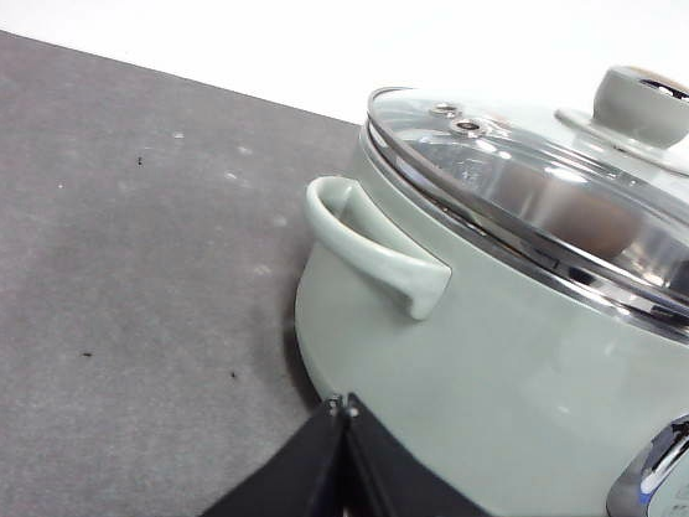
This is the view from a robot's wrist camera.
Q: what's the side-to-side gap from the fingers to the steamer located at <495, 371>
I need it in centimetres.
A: 6 centimetres to the right.
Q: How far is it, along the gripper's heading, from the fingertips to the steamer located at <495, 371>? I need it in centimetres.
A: 7 centimetres.
